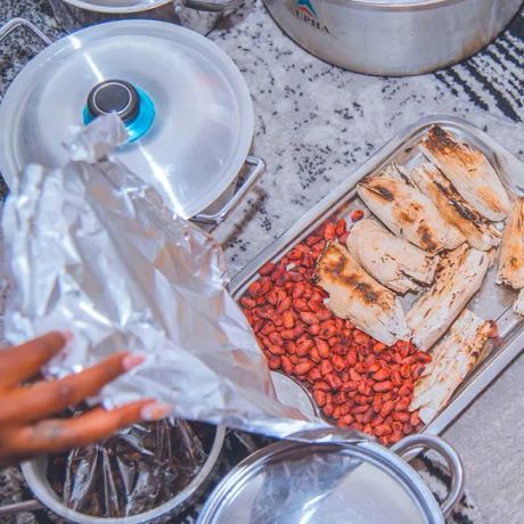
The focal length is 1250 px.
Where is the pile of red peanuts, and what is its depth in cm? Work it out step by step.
Pixel: (332, 344)
Edges: (268, 264), (404, 435)
Size in pixels = sqrt((404 - 268)^2 + (435 - 264)^2) = 218 px
True size: about 24.8 cm
Depth = focal length * true size / size in pixels = 1250 * 24.8 / 218 = 142.2 cm
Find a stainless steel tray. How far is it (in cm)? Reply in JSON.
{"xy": [490, 296], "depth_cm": 146.5}
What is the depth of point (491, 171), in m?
1.484
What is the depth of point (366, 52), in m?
1.530
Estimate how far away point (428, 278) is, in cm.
144.2
